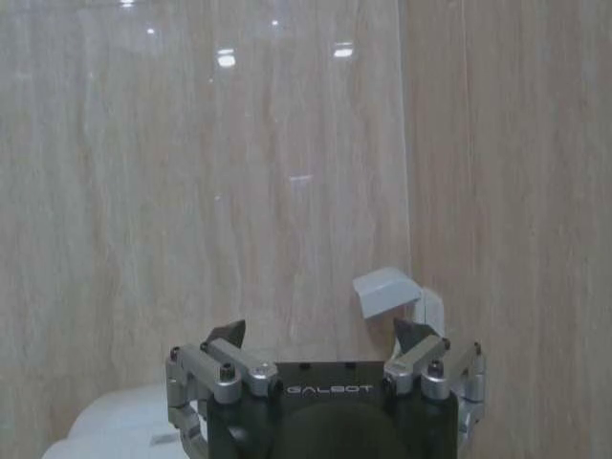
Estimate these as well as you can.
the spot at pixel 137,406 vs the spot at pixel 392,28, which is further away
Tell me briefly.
the spot at pixel 392,28

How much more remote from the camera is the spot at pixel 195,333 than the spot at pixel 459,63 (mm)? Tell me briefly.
213 mm.

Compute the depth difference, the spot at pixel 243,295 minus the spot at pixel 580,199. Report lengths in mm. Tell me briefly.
I'd say 402 mm.

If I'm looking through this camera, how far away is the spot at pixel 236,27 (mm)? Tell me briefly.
I'd say 676 mm.

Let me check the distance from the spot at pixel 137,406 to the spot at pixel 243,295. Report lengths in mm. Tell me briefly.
I'd say 253 mm.

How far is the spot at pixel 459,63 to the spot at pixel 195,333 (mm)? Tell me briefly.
I'd say 648 mm.

